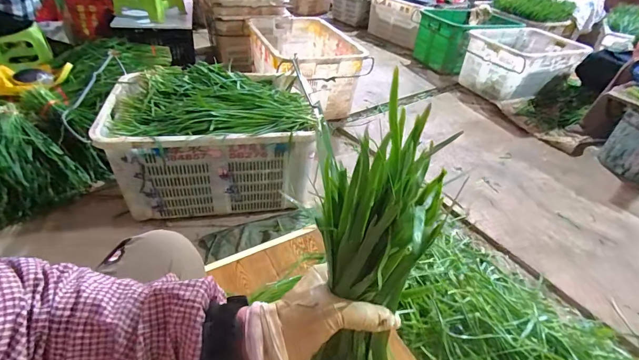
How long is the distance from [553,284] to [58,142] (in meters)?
1.794

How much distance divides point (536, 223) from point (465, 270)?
1.964 feet

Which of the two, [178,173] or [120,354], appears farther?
[178,173]

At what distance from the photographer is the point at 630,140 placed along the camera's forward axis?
5.467 ft

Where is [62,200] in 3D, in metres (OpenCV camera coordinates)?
(-0.887, 0.069, 1.171)

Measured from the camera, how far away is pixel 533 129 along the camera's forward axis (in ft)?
6.438

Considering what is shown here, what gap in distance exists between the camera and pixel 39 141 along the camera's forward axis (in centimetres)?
118.1

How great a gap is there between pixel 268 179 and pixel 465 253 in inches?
27.61

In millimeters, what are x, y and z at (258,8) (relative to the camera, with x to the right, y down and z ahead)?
(-353, -983, 1927)

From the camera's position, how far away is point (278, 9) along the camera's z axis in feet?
6.427

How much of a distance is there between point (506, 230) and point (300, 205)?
78.2 cm

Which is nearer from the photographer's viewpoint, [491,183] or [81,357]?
[81,357]

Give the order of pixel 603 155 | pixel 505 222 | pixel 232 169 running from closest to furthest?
pixel 232 169, pixel 505 222, pixel 603 155

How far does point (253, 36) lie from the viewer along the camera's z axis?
5.701ft

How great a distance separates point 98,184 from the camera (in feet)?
4.109

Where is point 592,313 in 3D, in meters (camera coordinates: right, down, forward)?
(0.826, 0.403, 1.083)

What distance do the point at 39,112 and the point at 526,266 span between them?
1.976 meters

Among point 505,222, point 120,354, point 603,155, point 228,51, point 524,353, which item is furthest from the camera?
point 228,51

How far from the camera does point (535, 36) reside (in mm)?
2386

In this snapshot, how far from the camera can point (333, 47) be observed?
6.304 ft

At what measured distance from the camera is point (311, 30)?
2009mm

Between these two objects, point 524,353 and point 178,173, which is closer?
point 524,353

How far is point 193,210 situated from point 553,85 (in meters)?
2.340
